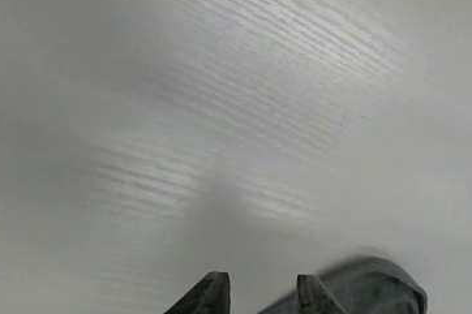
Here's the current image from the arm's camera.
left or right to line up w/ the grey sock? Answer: Right.
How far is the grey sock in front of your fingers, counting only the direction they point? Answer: 6.4 cm.
